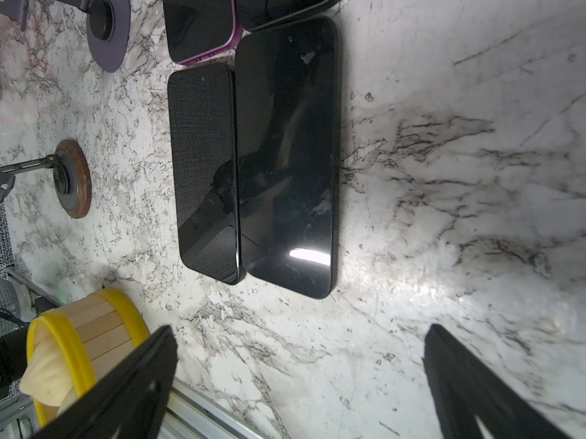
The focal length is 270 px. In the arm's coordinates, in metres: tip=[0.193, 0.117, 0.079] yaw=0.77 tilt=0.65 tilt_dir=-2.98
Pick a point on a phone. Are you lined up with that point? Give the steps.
Phone: at (203, 31)
Where the gripper would land if lowered straight down: (360, 271)
Offset right in the picture ≈ -0.110 m
Offset up in the picture ≈ 0.140 m
Picture right, in the arm's axes = (cos(yaw), sin(yaw)) = (cos(0.77), sin(0.77)) = (0.718, 0.696)
Picture up, in the arm's axes = (-sin(yaw), cos(yaw)) = (-0.696, 0.718)
Move = offset right * picture right + offset up * picture up = -0.110 * (0.718, 0.696) + 0.140 * (-0.696, 0.718) = (-0.176, 0.024) m
New position = tip + move = (0.193, 0.117) + (-0.176, 0.024) = (0.017, 0.141) m
Length of the move = sqrt((-0.176)^2 + 0.024^2) = 0.178 m
Lined up (within 0.02 m)? 0.178 >= 0.02, so no
